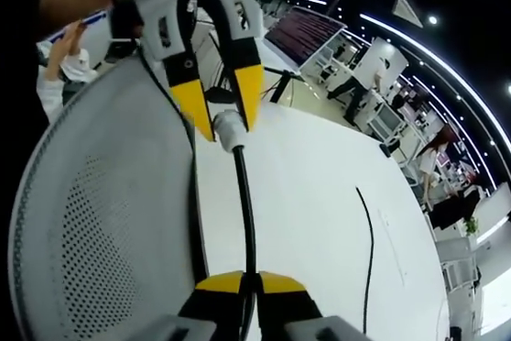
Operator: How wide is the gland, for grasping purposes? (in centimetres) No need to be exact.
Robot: 2
